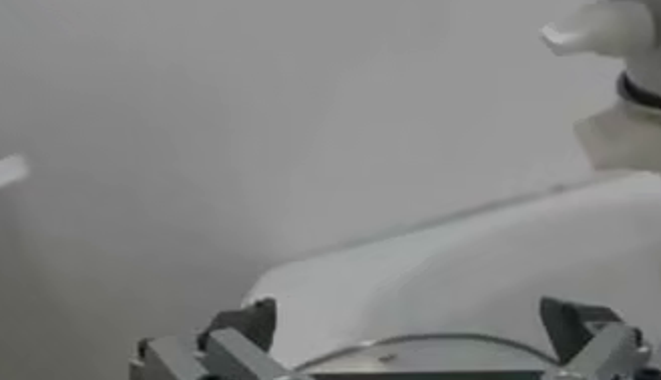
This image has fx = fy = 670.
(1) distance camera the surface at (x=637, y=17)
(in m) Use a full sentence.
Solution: From the lens, the surface at (x=637, y=17) is about 0.290 m away.
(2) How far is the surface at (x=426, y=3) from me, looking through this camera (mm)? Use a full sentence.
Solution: The camera is separated from the surface at (x=426, y=3) by 636 mm.
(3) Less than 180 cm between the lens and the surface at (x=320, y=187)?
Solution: Yes
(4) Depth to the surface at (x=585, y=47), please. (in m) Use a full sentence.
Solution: The distance from the camera to the surface at (x=585, y=47) is 0.306 m.
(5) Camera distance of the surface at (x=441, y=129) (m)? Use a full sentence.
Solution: The surface at (x=441, y=129) lies at roughly 0.673 m from the camera.
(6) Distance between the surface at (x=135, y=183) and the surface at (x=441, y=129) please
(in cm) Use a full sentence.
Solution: In the real scene, the surface at (x=135, y=183) and the surface at (x=441, y=129) are separated by 34.2 cm, point to point.
